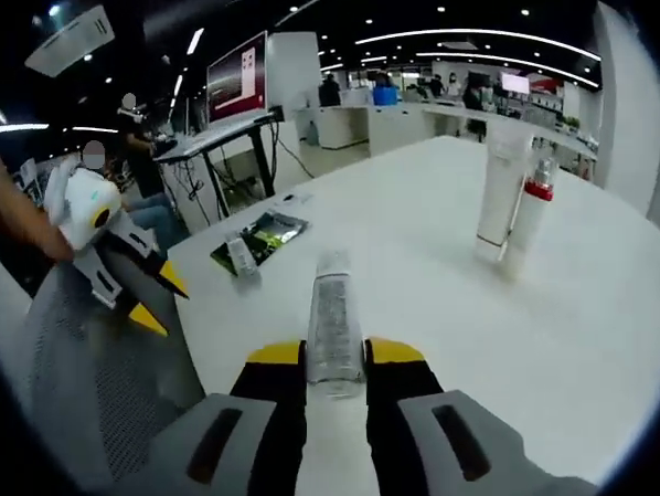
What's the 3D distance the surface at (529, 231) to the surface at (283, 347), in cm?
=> Roughly 27.2 cm.
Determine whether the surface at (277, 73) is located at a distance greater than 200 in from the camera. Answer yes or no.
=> no
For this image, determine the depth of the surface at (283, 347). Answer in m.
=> About 0.100 m from the camera.
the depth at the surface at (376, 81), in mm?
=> I'd say 4088 mm.
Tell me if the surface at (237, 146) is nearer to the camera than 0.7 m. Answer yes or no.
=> no
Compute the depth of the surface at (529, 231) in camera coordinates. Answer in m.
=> The depth is 0.194 m.
